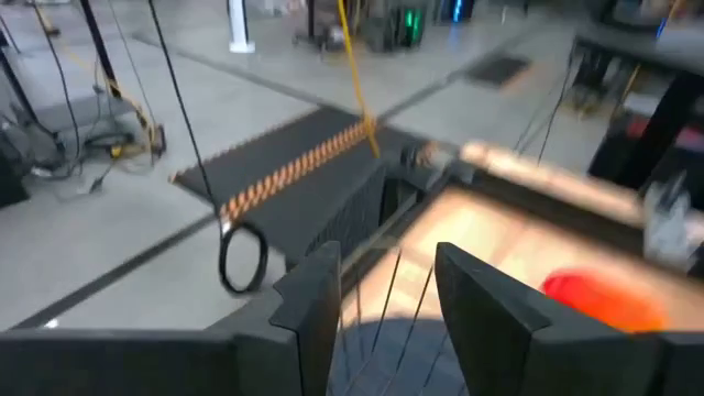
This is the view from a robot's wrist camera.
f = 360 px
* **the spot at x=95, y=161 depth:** 83.9 in
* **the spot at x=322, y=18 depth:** 176.6 in
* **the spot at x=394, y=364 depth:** 13.3 in
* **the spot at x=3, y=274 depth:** 56.5 in
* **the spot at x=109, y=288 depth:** 55.4 in
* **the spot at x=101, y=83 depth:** 103.2 in
